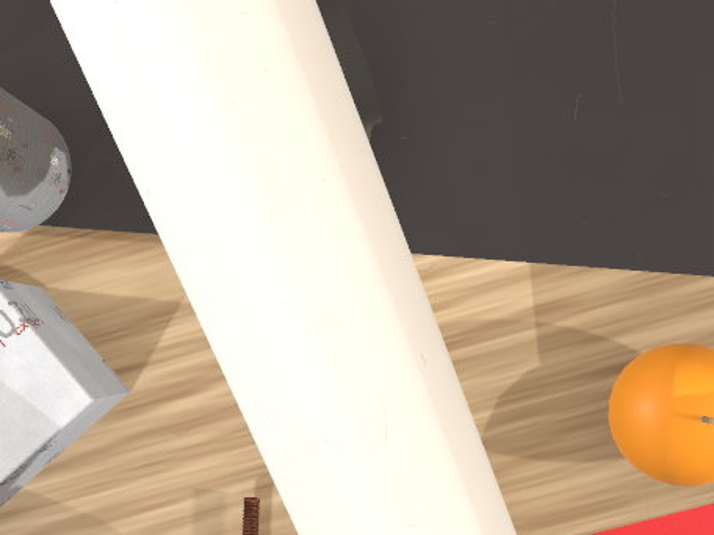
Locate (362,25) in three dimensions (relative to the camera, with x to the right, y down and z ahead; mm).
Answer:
(2, -115, 513)

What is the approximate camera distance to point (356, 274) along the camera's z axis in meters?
0.278

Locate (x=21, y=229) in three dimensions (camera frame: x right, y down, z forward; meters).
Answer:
(-0.160, -0.018, 0.496)

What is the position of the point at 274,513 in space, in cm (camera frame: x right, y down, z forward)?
(-3.9, 11.7, 50.0)

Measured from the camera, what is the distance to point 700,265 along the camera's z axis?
1.656ft

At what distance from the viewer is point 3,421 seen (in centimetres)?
43.2

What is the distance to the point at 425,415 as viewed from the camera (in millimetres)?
295

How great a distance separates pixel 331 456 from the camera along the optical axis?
291mm

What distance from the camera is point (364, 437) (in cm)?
28.9

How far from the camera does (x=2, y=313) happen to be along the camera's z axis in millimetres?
435

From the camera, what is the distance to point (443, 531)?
0.303 meters

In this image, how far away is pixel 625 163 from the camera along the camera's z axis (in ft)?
1.667
